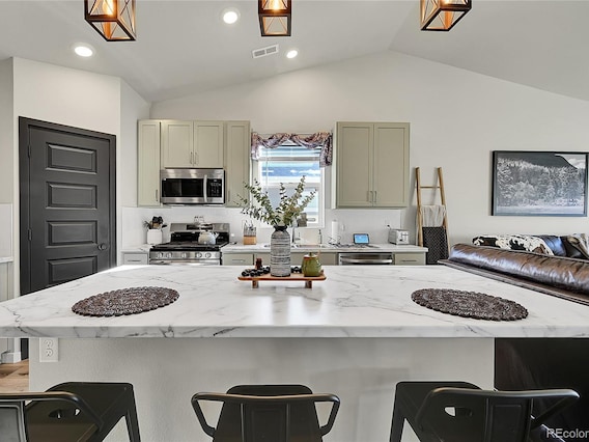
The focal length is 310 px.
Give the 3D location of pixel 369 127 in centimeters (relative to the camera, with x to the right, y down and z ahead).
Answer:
(90, -113, 382)

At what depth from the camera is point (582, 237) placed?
13.8 feet

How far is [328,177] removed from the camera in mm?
4264

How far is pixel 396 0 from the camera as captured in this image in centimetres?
318

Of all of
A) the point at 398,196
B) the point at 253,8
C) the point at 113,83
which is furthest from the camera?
the point at 398,196

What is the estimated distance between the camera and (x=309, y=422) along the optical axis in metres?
1.02

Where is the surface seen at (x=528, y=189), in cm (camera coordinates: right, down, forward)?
(316, -43, 438)

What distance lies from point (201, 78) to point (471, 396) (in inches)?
156

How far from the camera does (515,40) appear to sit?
3.61 m

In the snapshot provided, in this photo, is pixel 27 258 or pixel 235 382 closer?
pixel 235 382

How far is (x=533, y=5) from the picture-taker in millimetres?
3101

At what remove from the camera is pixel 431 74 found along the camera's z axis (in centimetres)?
433

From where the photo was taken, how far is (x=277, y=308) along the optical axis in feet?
3.85

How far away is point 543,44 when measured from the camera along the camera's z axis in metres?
3.57

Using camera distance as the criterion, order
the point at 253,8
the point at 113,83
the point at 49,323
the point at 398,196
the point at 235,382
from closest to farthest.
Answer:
the point at 49,323, the point at 235,382, the point at 253,8, the point at 113,83, the point at 398,196

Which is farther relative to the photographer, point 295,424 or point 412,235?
point 412,235

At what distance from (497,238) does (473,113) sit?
1704 millimetres

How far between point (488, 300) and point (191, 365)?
4.32ft

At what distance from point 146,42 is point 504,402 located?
3555 mm

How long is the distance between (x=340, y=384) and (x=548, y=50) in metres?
4.35

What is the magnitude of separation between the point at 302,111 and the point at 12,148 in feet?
10.3

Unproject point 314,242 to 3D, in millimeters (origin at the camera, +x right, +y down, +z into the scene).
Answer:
(261, 281, 4131)

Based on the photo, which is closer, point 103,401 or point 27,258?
point 103,401
